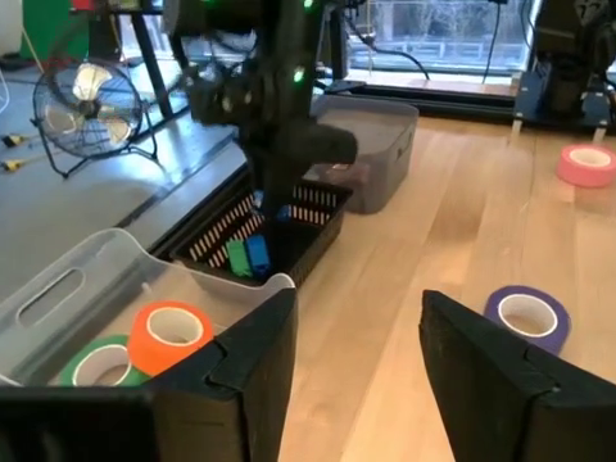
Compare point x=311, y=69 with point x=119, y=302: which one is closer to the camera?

Point x=311, y=69 sits closer.

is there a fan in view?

Yes, there's a fan on the left in the background.

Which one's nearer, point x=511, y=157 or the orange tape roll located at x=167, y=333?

It's the orange tape roll located at x=167, y=333.

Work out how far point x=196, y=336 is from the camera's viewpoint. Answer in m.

Roughly 0.318 m.

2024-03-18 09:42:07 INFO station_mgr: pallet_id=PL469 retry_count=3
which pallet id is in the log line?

PL469

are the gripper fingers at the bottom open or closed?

The gripper fingers are open.

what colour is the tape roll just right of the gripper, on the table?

It's purple.

